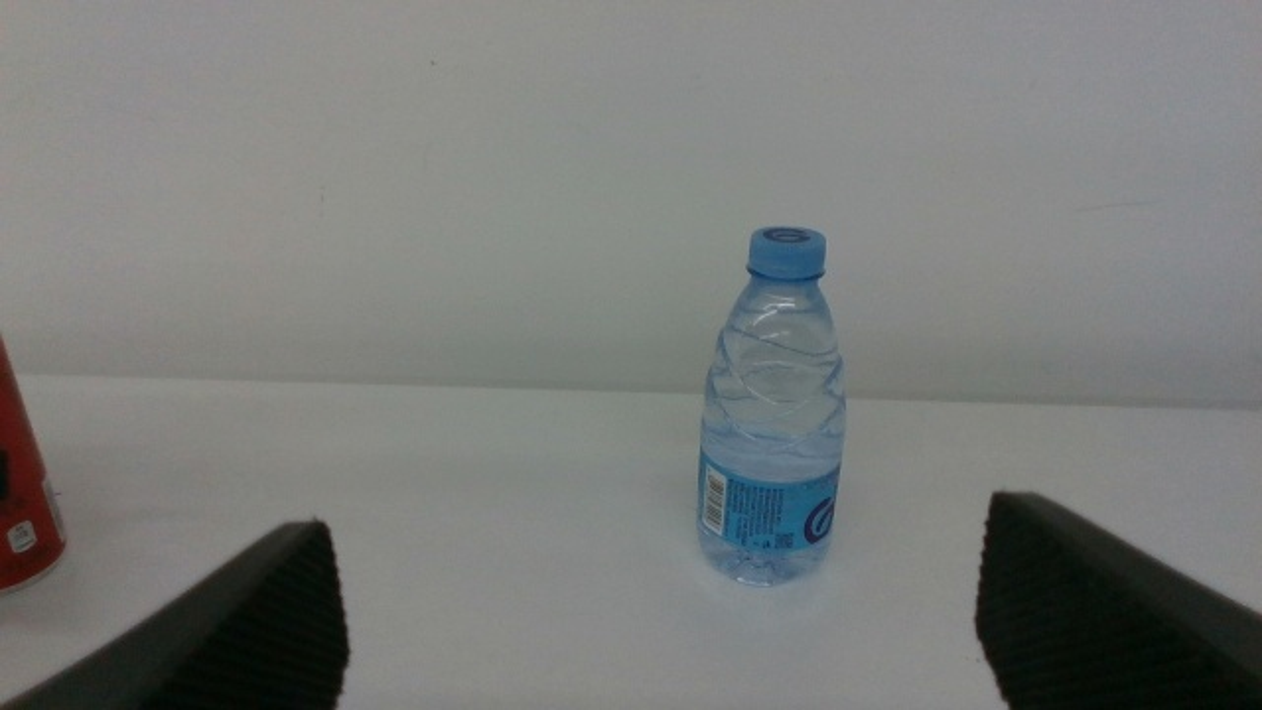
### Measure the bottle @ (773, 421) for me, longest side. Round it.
~0.16 metres

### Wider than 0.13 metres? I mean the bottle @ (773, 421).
Nope

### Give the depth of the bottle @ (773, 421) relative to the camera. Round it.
~0.37 metres

